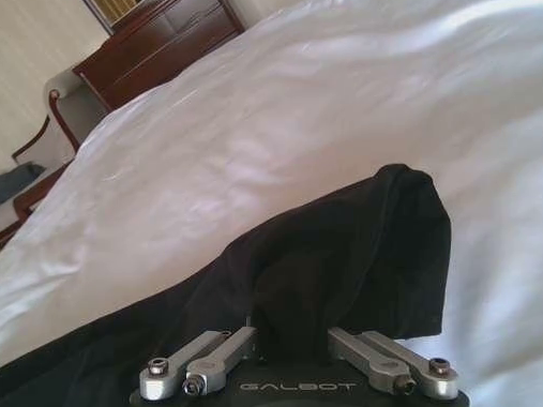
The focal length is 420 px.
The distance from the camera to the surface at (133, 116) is 130.4 centimetres.
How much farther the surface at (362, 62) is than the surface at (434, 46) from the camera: 8.6 centimetres.
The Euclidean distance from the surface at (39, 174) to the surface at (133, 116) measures 267.5 centimetres.
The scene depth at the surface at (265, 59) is 86.2 centimetres.
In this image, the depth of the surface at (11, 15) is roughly 316.9 centimetres.
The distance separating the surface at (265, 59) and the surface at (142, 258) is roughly 52.8 centimetres.
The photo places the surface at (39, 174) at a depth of 349.9 centimetres.
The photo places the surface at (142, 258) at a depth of 49.8 centimetres.
